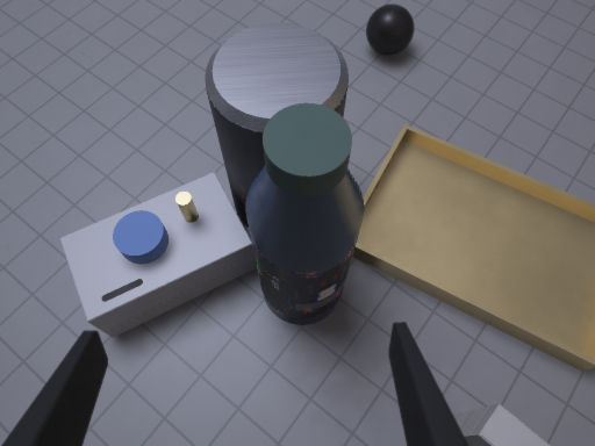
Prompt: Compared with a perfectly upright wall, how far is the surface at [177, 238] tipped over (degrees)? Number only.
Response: 90

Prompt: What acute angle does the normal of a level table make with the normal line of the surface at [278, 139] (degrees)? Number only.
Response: 0

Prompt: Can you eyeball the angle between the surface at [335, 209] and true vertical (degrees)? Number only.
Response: 22

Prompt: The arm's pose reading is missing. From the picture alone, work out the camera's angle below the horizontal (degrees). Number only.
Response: 64

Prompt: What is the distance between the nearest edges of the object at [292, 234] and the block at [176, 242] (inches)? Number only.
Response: 0.2

